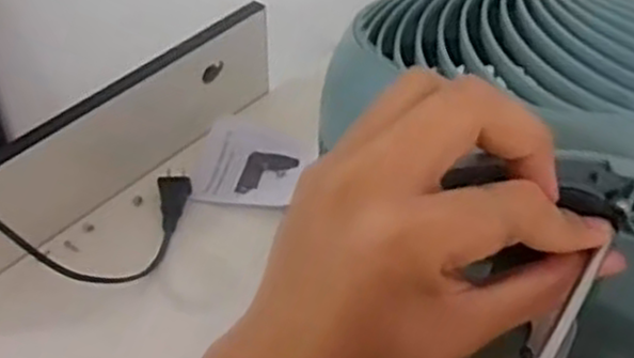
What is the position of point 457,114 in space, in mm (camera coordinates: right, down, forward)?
(44, -20, 262)

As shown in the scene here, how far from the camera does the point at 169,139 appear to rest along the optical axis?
0.671 meters

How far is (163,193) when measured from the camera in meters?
0.635

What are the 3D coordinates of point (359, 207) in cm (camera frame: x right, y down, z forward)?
(1.3, 0.9, 25.9)

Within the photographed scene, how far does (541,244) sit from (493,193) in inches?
1.05

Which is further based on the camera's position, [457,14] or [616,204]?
[457,14]

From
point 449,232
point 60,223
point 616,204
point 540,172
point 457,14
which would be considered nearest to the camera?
point 449,232

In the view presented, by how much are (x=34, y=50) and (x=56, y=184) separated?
2.079 ft

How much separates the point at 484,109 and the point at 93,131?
404 millimetres

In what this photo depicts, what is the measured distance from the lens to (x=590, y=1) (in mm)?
434

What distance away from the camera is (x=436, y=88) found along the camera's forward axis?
27.1cm

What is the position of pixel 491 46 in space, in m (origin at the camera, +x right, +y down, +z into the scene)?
(0.087, -0.067, 0.420)

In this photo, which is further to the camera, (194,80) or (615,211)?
(194,80)

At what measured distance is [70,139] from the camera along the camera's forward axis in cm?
58.3

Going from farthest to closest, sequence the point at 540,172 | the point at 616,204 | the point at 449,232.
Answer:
the point at 616,204
the point at 540,172
the point at 449,232

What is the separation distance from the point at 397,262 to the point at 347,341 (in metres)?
0.036

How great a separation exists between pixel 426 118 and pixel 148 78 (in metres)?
0.403

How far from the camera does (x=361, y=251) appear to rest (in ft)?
0.833

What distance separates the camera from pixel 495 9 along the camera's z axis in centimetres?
43.5

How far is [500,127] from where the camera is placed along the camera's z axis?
0.267 m

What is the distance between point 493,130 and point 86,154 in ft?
1.340

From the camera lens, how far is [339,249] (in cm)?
25.9

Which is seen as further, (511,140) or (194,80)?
(194,80)
